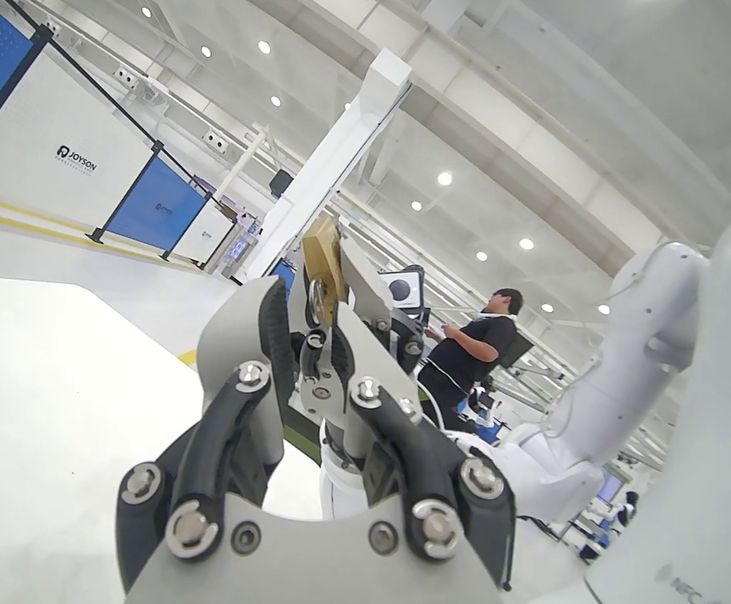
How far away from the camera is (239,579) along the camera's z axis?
0.187 ft

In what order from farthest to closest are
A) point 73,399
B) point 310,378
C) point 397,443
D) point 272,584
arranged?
1. point 73,399
2. point 310,378
3. point 397,443
4. point 272,584

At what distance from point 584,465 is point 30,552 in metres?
0.622

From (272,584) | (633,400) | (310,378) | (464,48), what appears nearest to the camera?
(272,584)

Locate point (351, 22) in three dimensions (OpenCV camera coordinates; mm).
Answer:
(-224, -4852, 5518)

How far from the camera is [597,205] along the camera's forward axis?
597.6 centimetres

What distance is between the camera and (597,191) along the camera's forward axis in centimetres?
598.0

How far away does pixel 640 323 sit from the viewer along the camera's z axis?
17.77 inches

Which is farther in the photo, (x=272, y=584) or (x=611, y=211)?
(x=611, y=211)

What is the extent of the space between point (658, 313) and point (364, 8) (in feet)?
23.529

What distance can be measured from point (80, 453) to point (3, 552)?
12.1 cm

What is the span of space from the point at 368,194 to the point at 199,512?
304.41 inches

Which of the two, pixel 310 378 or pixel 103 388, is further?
pixel 103 388

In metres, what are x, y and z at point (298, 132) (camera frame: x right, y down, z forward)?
(-1.414, -3.622, 6.780)

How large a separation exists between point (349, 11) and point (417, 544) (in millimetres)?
7472

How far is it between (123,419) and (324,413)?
0.357m

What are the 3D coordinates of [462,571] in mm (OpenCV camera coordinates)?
(20, 54, 63)

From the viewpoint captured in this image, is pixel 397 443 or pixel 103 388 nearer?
pixel 397 443

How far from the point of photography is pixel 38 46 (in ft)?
5.163

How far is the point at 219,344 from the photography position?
0.358ft

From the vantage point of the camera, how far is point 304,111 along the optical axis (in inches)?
262.43

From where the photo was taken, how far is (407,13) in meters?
5.410

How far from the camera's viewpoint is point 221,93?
21.367 feet
